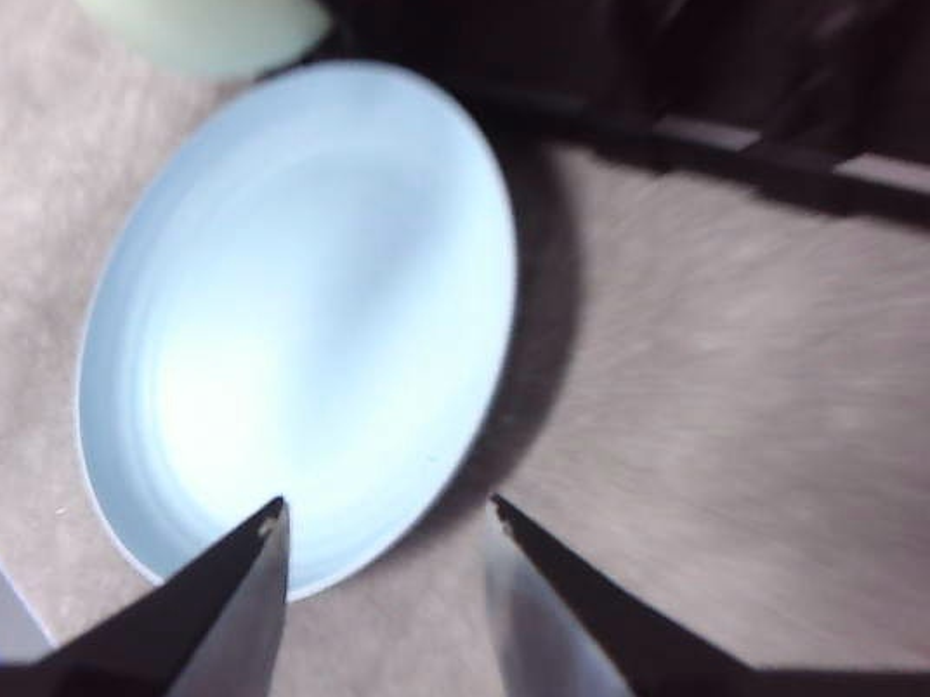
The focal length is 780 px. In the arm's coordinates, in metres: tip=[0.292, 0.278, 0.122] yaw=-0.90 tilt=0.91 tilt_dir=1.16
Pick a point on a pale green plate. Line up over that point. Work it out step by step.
Pale green plate: at (193, 2)
Going straight down, the gripper lands at: (587, 590)
Error right in the picture ≈ -0.080 m
Error up in the picture ≈ 0.174 m
Picture right, in the arm's axes = (cos(yaw), sin(yaw)) = (cos(-0.90), sin(-0.90)) = (0.622, -0.783)
Picture up, in the arm's axes = (-sin(yaw), cos(yaw)) = (0.783, 0.622)
Move = error right · picture right + error up · picture up = -0.080 · (0.622, -0.783) + 0.174 · (0.783, 0.622) = (0.086, 0.171) m
Target = tip + move = (0.292, 0.278) + (0.086, 0.171) = (0.378, 0.449) m
Length of the move = √(0.086² + 0.171²) = 0.191 m
Already lined up (within 0.02 m)? 0.191 ≥ 0.02, so no
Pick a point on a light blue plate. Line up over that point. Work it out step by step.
Light blue plate: at (295, 318)
Going straight down, the gripper lands at: (587, 590)
Error right in the picture ≈ -0.104 m
Error up in the picture ≈ 0.108 m
Picture right, in the arm's axes = (cos(yaw), sin(yaw)) = (cos(-0.90), sin(-0.90)) = (0.622, -0.783)
Picture up, in the arm's axes = (-sin(yaw), cos(yaw)) = (0.783, 0.622)
Move = error right · picture right + error up · picture up = -0.104 · (0.622, -0.783) + 0.108 · (0.783, 0.622) = (0.020, 0.149) m
Target = tip + move = (0.292, 0.278) + (0.020, 0.149) = (0.312, 0.427) m
Length of the move = √(0.020² + 0.149²) = 0.150 m
Already lined up (within 0.02 m)? 0.150 ≥ 0.02, so no
